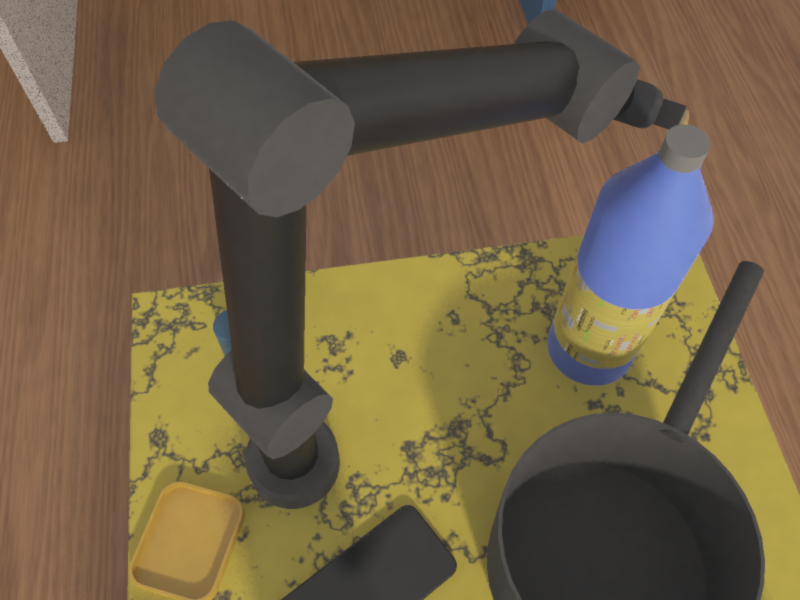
depth margin the spot at (77, 533) over the tray at (187, 542) (cm) ... 71.2
camera proximity the bottle at (632, 259) vs the spot at (301, 170) ... spot at (301, 170)
the spot at (690, 167) observed depth (cm) ... 53.6
camera-to-spot at (465, 136) distance (cm) ... 188.6
lens-to-spot at (613, 503) distance (cm) ... 71.9
the spot at (608, 415) camera distance (cm) ... 64.3
distance camera to the spot at (524, 150) (cm) ... 186.5
